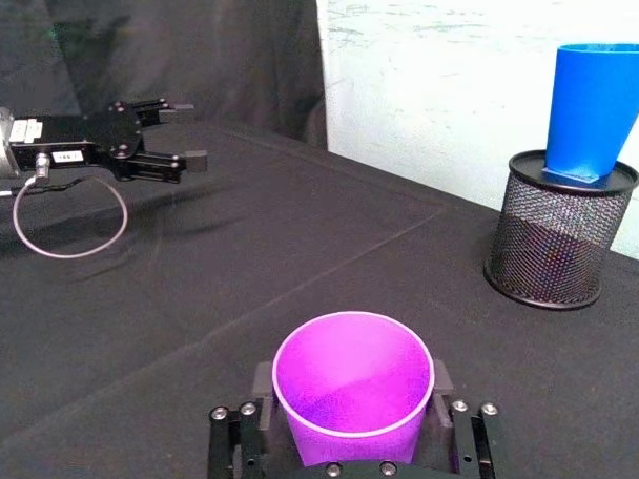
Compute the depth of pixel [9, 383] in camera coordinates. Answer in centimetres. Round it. approx. 27 cm
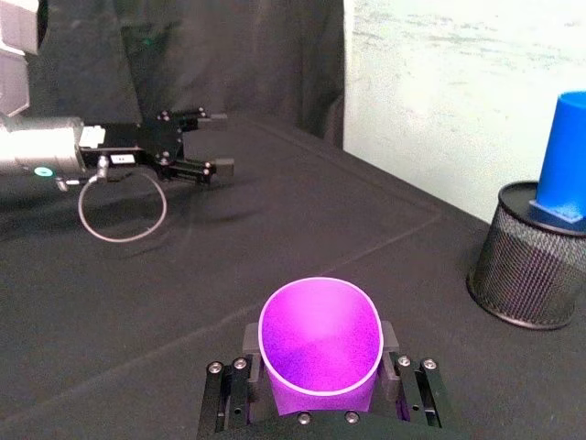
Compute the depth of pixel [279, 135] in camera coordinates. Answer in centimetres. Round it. approx. 71 cm
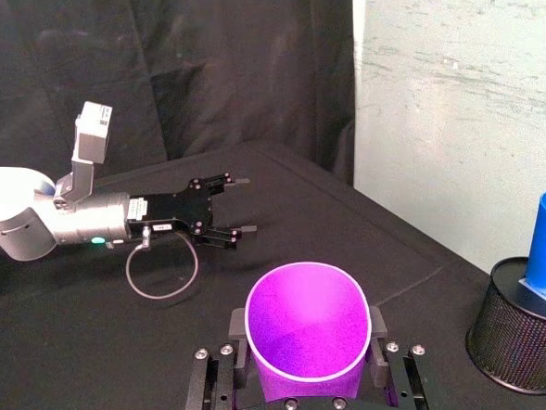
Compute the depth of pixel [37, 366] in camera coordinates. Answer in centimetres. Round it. approx. 40 cm
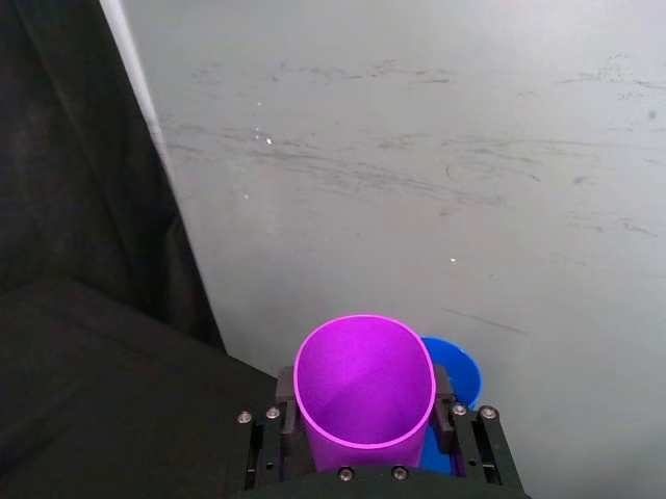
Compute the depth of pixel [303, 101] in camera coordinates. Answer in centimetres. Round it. approx. 59 cm
